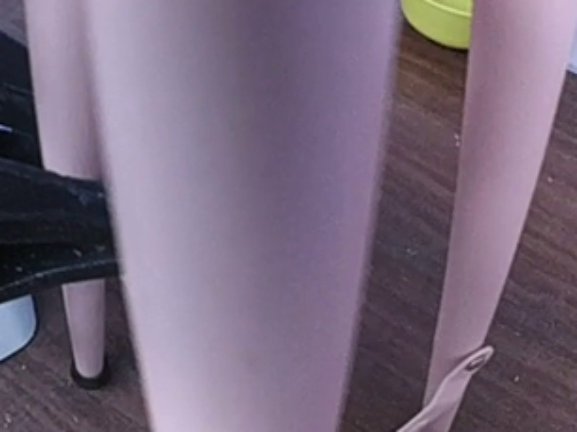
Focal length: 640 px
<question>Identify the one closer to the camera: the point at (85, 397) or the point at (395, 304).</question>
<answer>the point at (85, 397)</answer>
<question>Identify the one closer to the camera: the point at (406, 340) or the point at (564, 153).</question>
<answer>the point at (406, 340)</answer>
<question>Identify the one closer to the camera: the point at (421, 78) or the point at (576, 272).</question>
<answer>the point at (576, 272)</answer>
